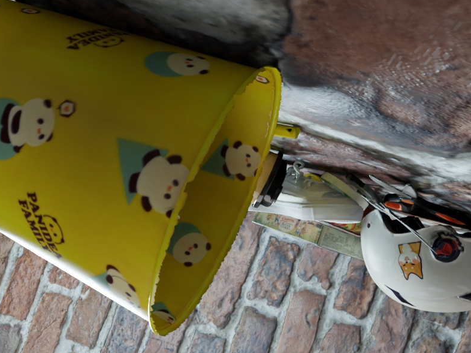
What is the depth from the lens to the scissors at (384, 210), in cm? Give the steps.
Opposite edges: (348, 174), (430, 249)
Physical size across the view ≈ 16.5 cm
Size in the image = √((430 - 348)² + (249 - 174)²) = 111 px
Focal length ≈ 550 px
Distance = focal length · physical size / size in the image = 550 · 16.5 / 111 = 81.8 cm
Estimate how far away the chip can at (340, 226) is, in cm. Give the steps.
Opposite edges: (305, 172), (357, 235)
Physical size across the view ≈ 15.1 cm
Size in the image = √((357 - 305)² + (235 - 172)²) = 82 px
Distance = focal length · physical size / size in the image = 550 · 15.1 / 82 = 101.3 cm
